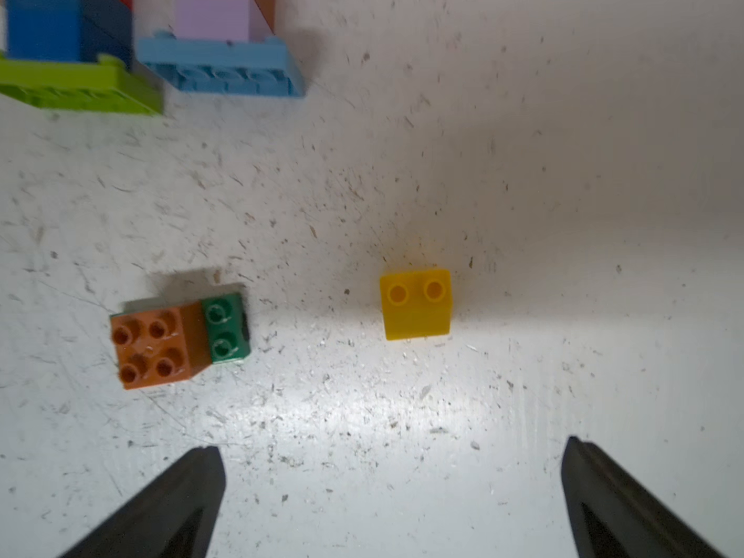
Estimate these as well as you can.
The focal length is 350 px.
With respect to the gripper, is the yellow brick at 415,305 located on the left or on the right? -> right
how far from the green brick at 226,331 are the gripper tips right now -> 11.6 cm
lateral offset of the orange brick at 155,345 from the gripper fingers? -> left 10.4 cm
How far forward of the tool tip is the orange brick at 155,345, along the tool axis? -> 6.3 cm
how much up/down does the arm need to go, in the end effector's frame, to face the yellow brick at 415,305 straight on -> up 0.4 cm
Along the gripper's pointing direction, how far is the fingertip plane from the yellow brick at 415,305? -> 7.1 cm
